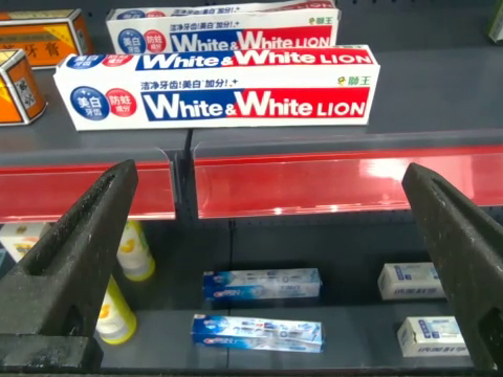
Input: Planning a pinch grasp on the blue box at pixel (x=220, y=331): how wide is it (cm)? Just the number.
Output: 4.8
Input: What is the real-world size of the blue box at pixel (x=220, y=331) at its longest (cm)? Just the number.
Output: 20.5
